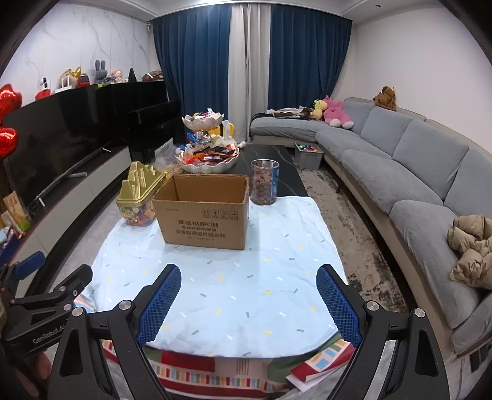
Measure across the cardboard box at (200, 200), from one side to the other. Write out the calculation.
Real size ≈ 20.7 cm
Edge pixels: (198, 246), (202, 174)
Size in pixels = sqrt((202 - 198)^2 + (246 - 174)^2) = 72 px
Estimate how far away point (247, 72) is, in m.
2.167
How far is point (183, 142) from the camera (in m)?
2.702
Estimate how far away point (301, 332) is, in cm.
31.4
